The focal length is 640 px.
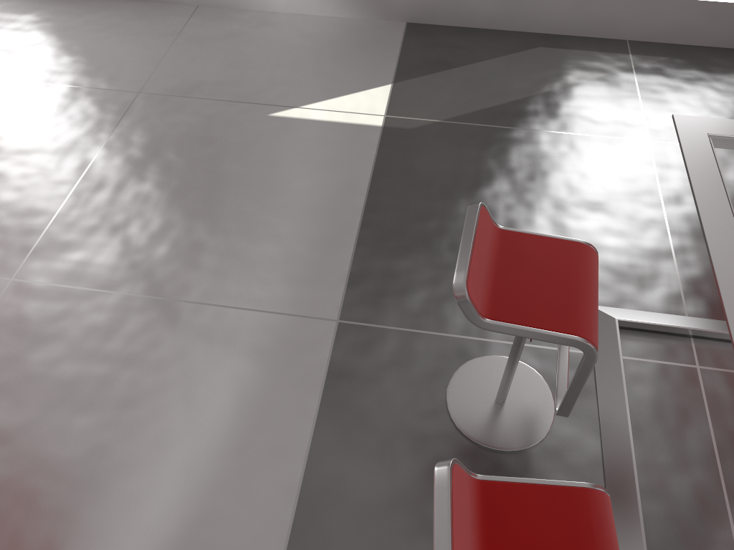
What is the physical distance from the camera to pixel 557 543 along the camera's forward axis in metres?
1.41

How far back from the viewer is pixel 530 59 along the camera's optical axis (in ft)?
13.4

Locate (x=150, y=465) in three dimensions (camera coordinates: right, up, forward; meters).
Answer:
(-0.79, -0.69, 2.30)

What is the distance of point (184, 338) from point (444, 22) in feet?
9.61

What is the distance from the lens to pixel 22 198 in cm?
323

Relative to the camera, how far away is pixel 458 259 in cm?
183

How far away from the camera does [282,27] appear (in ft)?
14.3

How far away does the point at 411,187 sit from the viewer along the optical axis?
10.8 ft

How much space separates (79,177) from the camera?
10.9ft

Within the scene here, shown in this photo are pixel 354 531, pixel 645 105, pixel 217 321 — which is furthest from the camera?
pixel 645 105

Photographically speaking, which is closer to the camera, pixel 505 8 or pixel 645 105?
pixel 645 105

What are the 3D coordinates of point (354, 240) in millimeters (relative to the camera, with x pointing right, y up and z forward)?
(-60, 166, 3044)

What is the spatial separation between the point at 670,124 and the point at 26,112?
373 centimetres

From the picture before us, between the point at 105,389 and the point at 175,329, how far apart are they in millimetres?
368

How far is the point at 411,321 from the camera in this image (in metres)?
2.73

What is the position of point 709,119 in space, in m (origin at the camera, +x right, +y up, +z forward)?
(1.09, 0.49, 2.01)

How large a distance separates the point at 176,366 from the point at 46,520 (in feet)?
2.29

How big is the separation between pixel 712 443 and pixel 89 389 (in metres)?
2.40

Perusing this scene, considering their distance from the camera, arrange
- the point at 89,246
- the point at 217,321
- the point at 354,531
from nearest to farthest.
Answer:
the point at 354,531 < the point at 217,321 < the point at 89,246

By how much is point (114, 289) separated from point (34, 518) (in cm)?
102

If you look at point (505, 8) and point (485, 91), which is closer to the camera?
point (485, 91)

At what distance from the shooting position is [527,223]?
3.12 m

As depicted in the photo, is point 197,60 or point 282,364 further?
point 197,60
